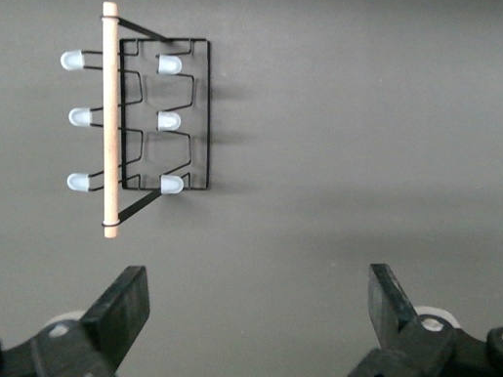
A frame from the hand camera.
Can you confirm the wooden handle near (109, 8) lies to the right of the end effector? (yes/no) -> No.
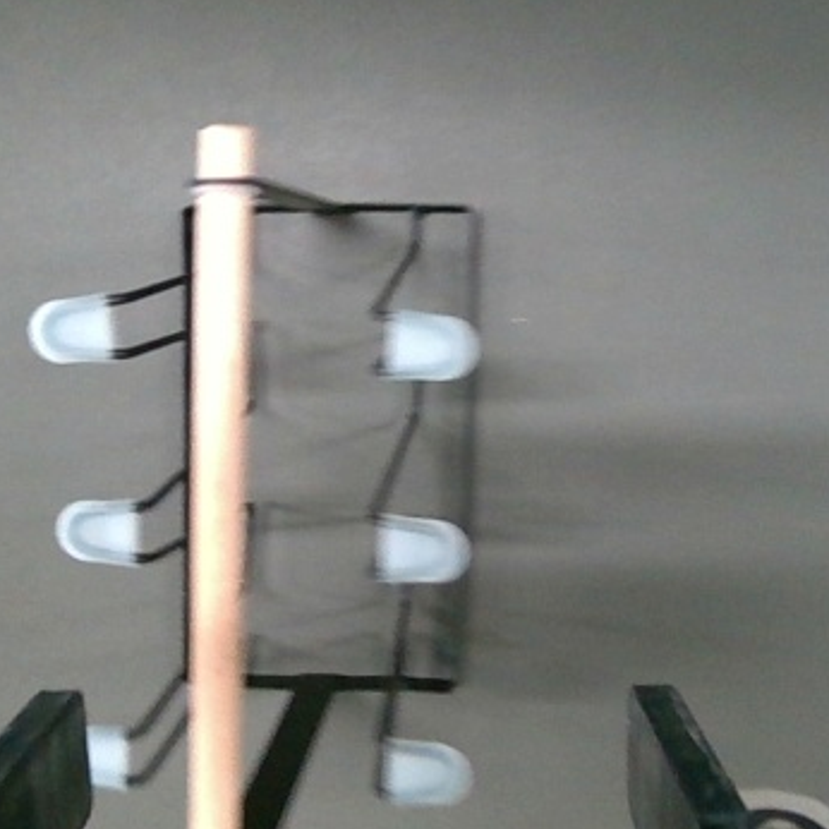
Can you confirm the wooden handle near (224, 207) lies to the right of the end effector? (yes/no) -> No.
